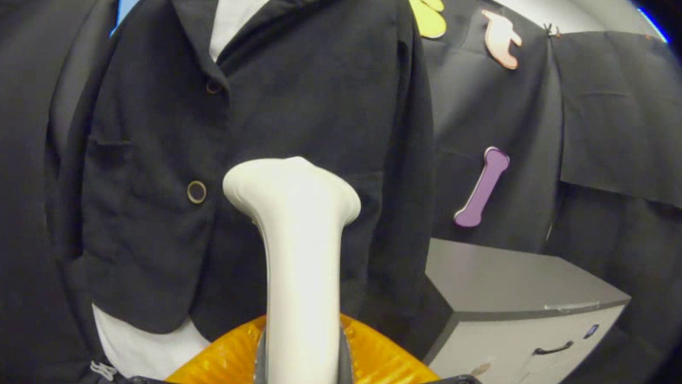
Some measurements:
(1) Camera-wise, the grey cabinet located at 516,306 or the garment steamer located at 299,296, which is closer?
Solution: The garment steamer
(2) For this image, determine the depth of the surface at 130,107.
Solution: 23.8cm
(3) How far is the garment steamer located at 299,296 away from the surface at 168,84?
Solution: 28.8cm
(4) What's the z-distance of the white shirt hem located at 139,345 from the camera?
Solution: 22.7cm
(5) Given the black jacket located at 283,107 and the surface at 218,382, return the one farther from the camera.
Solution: The black jacket located at 283,107
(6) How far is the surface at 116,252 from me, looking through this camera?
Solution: 23.2cm
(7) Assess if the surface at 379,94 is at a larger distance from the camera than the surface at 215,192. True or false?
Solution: True
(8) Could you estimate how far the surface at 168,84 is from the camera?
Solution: 24.3cm
